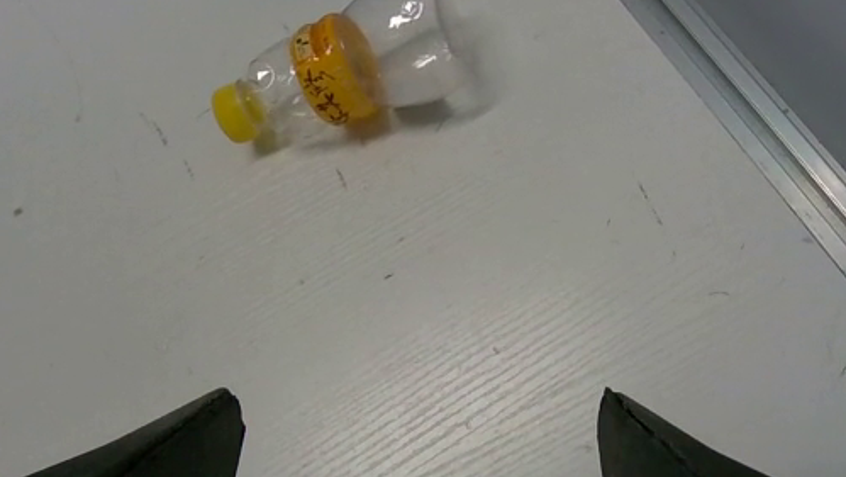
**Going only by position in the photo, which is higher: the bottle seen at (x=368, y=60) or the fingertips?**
the bottle seen at (x=368, y=60)

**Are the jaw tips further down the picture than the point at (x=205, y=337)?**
yes

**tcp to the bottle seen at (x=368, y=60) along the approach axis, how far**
approximately 0.252 m

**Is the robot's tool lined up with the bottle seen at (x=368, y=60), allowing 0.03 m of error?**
no

